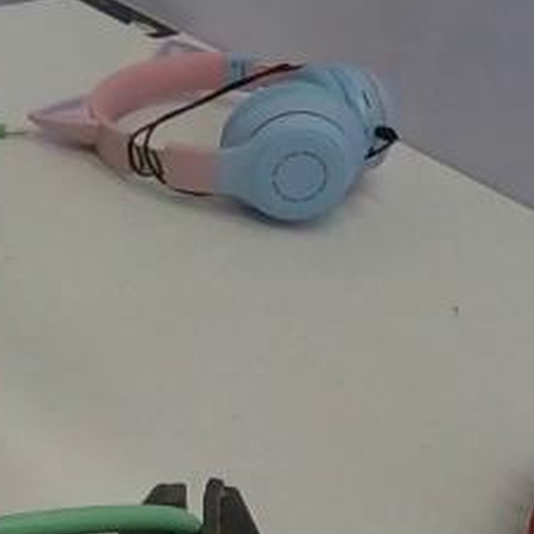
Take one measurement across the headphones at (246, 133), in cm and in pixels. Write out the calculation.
Physical size ≈ 22.4 cm
Endpoints: (49, 106), (384, 153)
Size in pixels = sqrt((384 - 49)^2 + (153 - 106)^2) = 338 px
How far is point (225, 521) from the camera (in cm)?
12.8
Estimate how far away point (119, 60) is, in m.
0.751
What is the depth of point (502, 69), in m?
0.649
